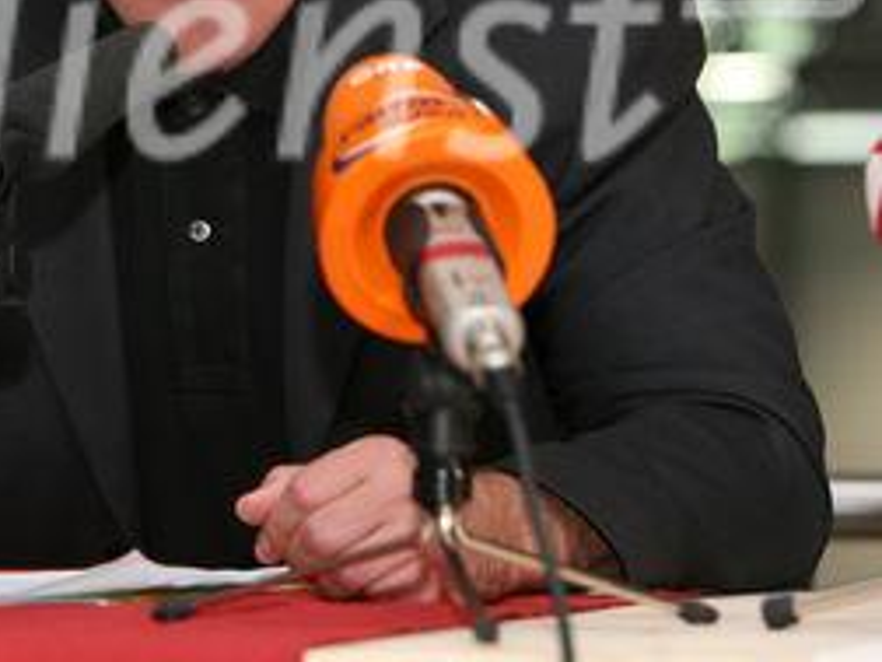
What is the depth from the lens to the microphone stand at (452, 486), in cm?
416.6
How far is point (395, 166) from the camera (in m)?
4.17
